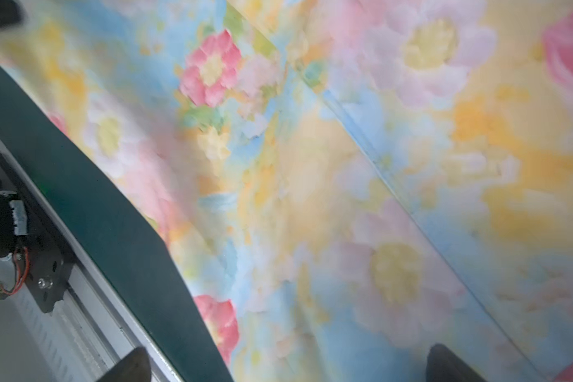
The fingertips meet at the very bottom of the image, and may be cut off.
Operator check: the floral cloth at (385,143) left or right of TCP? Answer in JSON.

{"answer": "right"}

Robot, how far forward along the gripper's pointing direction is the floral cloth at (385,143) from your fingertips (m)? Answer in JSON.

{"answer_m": 0.067}

